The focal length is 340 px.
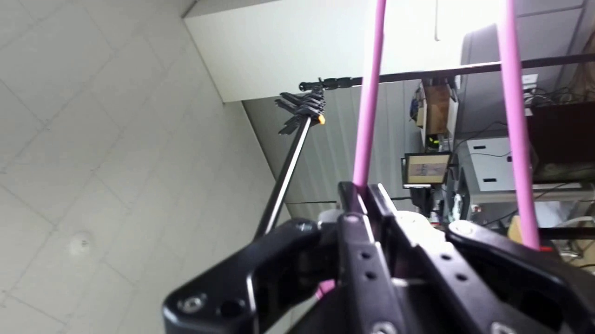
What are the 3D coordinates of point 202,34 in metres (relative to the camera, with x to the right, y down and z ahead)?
(-0.745, -1.037, 2.631)

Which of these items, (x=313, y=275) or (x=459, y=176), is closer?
(x=313, y=275)

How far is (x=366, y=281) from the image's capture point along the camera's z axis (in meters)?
0.09

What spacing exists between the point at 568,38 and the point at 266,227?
9.223ft

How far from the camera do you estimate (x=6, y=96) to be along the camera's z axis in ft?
4.30

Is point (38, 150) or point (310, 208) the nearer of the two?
point (38, 150)

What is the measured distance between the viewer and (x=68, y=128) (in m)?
1.55

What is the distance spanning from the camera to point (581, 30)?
2.26 meters

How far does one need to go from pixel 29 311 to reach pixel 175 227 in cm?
96.7

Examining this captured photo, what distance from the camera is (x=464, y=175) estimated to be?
98.28 inches

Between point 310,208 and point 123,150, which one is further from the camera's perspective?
point 310,208

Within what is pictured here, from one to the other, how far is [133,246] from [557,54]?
9.957ft

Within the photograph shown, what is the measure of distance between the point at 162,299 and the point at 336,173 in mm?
2560

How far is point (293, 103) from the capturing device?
798 mm

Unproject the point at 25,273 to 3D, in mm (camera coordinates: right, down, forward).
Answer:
(-1066, 409, 1332)

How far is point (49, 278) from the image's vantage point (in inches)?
55.96

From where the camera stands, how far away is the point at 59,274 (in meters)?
1.46
